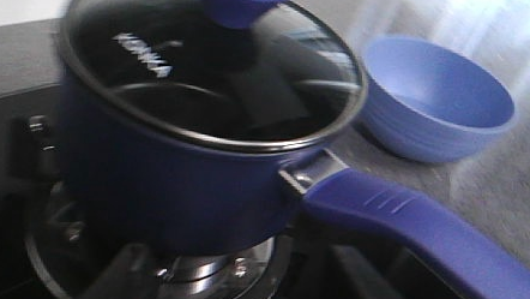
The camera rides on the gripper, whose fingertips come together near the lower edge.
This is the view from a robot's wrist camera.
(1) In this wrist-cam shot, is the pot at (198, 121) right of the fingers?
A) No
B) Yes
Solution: A) No
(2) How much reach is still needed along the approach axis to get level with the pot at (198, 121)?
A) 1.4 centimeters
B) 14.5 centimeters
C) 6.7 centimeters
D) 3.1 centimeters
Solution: B) 14.5 centimeters
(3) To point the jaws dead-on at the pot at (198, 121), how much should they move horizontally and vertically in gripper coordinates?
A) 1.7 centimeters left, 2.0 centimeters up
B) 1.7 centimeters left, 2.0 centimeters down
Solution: B) 1.7 centimeters left, 2.0 centimeters down
